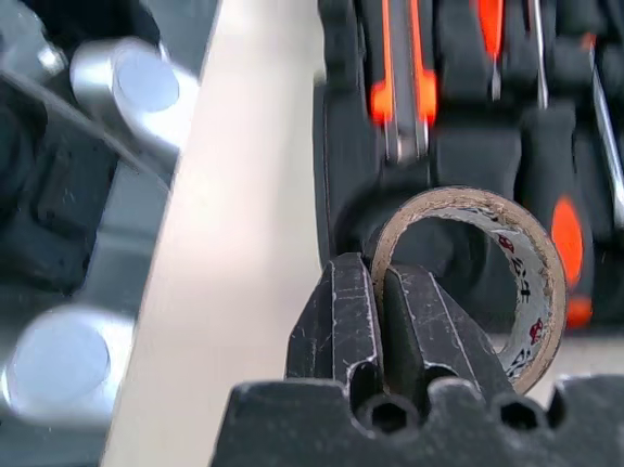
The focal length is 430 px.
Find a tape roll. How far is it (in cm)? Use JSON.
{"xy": [529, 351], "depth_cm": 9.7}
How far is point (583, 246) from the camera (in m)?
0.162
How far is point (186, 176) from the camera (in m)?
0.202
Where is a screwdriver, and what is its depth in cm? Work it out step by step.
Pixel: (398, 24)
Endpoints: (371, 82), (435, 79)
Span in the image = √((435 - 371)² + (82 - 79)²) = 64 px
True span ≈ 2.9 cm
Distance = focal length × true span / span in the image = 430 × 2.9 / 64 = 19.5 cm
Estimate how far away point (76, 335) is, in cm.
31.0
